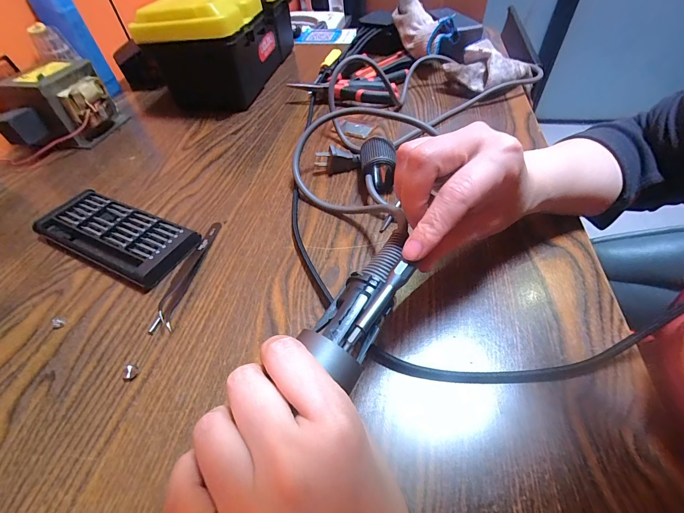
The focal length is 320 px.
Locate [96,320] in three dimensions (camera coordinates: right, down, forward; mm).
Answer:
(-192, 50, 246)

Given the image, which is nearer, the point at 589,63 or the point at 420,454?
the point at 420,454

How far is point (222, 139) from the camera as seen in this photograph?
415 millimetres

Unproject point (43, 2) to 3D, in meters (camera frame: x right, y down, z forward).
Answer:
(-0.404, -0.344, 0.427)

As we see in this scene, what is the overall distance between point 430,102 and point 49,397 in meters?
0.52

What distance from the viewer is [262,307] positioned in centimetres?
24.8

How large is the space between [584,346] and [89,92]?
59.3 centimetres

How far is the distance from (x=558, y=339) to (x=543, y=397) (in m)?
0.05

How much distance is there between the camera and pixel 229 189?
1.149 ft

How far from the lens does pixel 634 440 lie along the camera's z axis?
178mm

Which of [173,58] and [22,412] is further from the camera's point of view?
[173,58]

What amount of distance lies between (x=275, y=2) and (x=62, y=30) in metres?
0.31

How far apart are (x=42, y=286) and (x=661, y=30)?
224.1 centimetres

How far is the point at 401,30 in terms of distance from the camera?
1.710 feet

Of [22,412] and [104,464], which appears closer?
[104,464]

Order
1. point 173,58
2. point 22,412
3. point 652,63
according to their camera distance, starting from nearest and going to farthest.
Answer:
point 22,412
point 173,58
point 652,63

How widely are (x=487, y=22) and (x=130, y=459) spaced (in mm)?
1467

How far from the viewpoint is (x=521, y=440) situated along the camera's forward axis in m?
0.18

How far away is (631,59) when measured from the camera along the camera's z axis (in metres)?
1.47

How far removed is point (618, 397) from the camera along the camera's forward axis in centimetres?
19.3

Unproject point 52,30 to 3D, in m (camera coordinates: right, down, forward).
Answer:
(-0.398, -0.311, 0.433)

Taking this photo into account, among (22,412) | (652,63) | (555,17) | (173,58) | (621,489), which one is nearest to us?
(621,489)

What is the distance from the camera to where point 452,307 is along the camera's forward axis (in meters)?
0.24
